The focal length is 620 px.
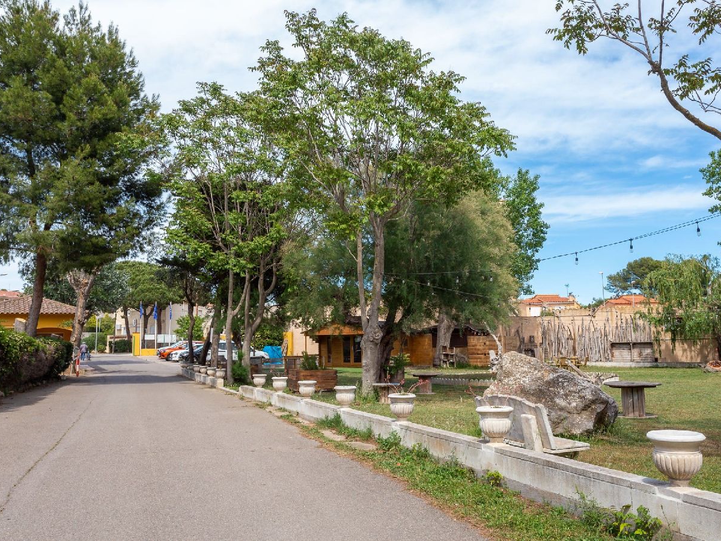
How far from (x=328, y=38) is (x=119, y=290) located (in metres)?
65.2

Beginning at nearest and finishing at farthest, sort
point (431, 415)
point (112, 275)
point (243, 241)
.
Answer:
point (431, 415) → point (243, 241) → point (112, 275)

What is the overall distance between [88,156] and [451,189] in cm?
1796

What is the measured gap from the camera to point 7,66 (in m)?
26.7

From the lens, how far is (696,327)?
2958 cm

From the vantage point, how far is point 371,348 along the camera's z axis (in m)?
18.0

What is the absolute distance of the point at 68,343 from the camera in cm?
3380

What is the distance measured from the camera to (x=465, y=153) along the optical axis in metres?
16.7

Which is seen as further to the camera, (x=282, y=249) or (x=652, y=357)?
(x=652, y=357)

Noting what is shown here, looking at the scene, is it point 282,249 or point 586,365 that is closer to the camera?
point 282,249

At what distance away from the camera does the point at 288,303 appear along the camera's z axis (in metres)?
25.9

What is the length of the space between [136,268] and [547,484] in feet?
253

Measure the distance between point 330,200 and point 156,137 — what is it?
918cm

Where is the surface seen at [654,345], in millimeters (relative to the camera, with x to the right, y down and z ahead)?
(16483, 4200, 34888)

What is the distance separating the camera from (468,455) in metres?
7.74

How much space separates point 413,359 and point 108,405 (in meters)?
27.6

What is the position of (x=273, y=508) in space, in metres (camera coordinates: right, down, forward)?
(-0.89, 2.45, 6.40)

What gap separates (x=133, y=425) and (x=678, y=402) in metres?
13.1

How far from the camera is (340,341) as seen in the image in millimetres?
46042

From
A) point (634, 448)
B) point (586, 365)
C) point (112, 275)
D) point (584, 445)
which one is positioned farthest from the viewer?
point (112, 275)

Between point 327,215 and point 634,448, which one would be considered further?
point 327,215

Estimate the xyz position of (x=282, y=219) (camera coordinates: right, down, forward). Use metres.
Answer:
(-3.18, -2.09, 25.33)

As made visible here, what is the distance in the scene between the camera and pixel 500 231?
2399 centimetres
